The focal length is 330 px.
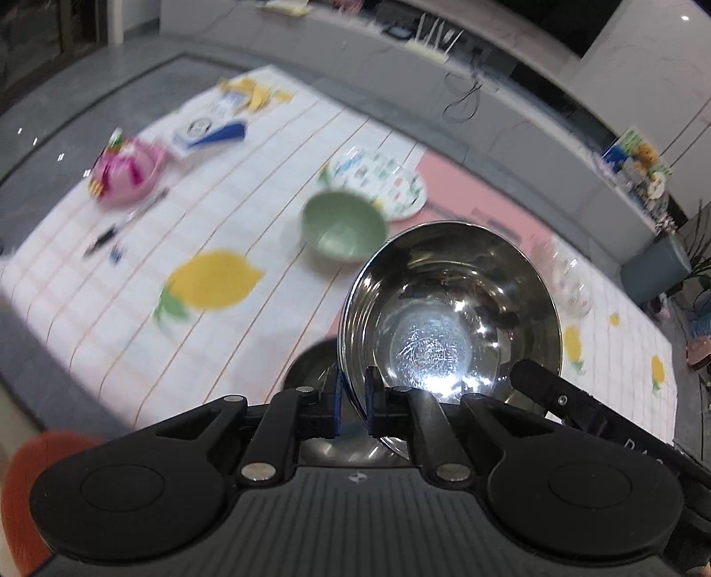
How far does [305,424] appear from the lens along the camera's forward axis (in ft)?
0.313

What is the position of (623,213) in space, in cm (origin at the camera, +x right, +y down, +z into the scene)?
(132.4, -41.4, 121.7)

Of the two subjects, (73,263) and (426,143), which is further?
(426,143)

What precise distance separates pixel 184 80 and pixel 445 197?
4.472ft

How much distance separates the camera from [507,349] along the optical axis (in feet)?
0.635

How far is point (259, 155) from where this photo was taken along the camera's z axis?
0.430 meters

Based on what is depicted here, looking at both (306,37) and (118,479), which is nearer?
(118,479)

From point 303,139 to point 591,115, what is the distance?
1.600 m

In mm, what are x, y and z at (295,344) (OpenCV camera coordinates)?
(-61, 47, 324)

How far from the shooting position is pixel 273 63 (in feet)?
4.309

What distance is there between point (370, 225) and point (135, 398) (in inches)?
12.22

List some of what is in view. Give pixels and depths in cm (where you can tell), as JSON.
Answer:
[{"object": "green bowl", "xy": [342, 226], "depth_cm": 38.4}, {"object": "pen", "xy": [124, 222], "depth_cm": 32.3}, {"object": "blue-white box", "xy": [209, 131], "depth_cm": 38.4}, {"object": "pink toy", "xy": [126, 171], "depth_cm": 29.1}, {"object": "white patterned plate", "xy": [377, 182], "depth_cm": 46.4}, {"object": "grey bin", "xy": [658, 271]}]

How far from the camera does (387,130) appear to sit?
1.801ft

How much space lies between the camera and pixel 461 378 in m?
0.192

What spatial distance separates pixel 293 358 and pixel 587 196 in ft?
5.267

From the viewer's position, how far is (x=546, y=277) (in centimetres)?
49.3

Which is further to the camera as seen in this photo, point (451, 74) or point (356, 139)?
point (451, 74)

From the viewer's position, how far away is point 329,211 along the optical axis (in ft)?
1.217
